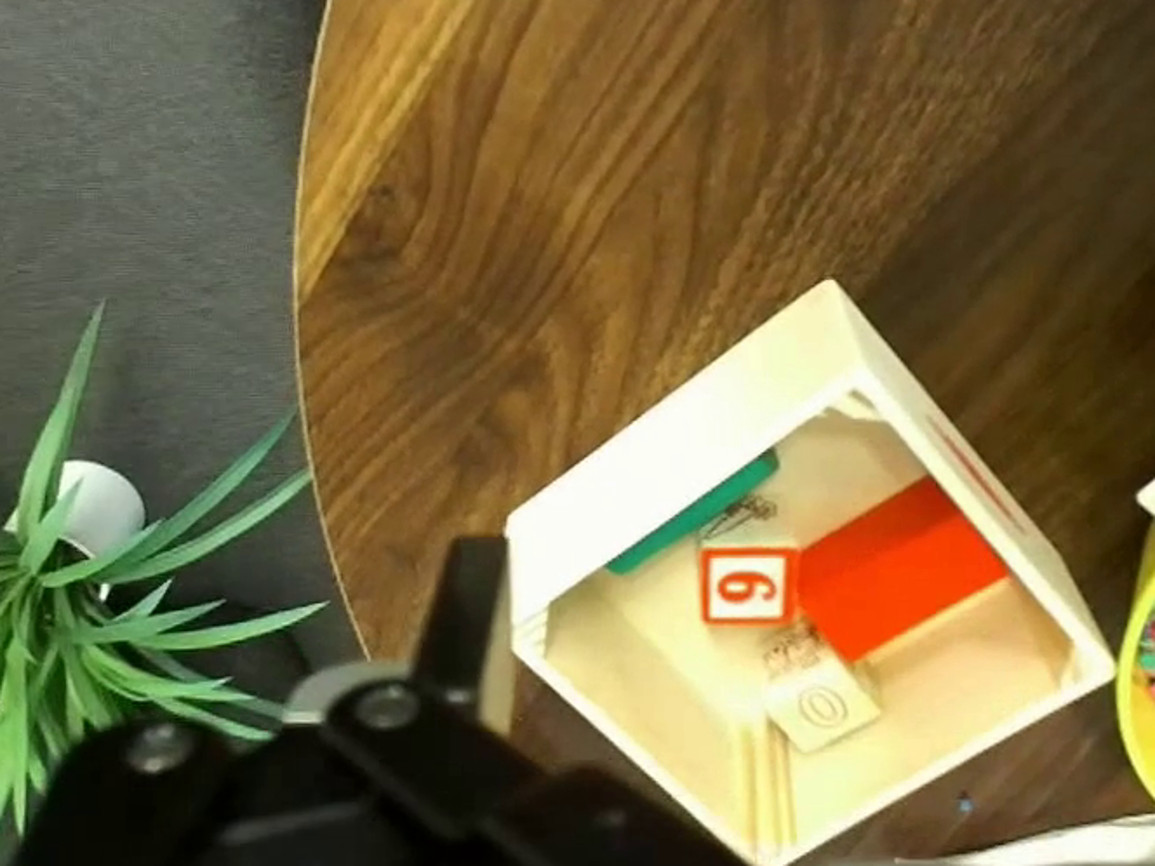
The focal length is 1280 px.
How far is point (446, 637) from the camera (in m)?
0.129
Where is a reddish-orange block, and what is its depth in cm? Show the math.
Location: (907, 559)
Endpoints: (862, 514), (921, 621)
Apparent size = sqrt((921 - 862)^2 + (621 - 514)^2) = 122 px
True size: about 3.8 cm
Distance from the camera = focal length * true size / apparent size = 1280 * 3.8 / 122 = 39.9 cm
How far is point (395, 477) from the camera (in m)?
0.420
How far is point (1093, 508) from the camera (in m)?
0.418
